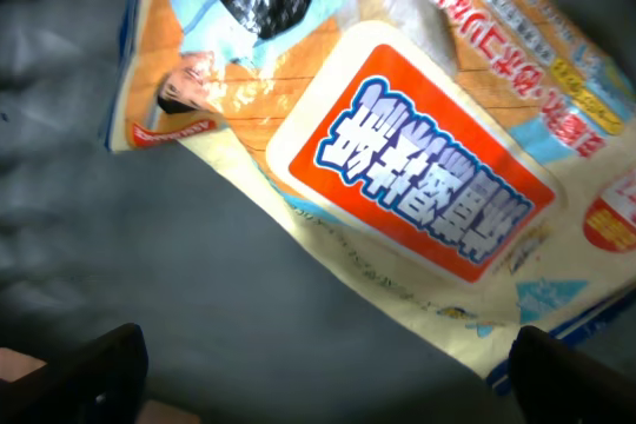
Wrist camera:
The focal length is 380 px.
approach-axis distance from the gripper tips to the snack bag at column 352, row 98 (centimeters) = 3.2
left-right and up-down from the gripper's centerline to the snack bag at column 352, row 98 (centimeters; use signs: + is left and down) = (-0.8, -5.5)
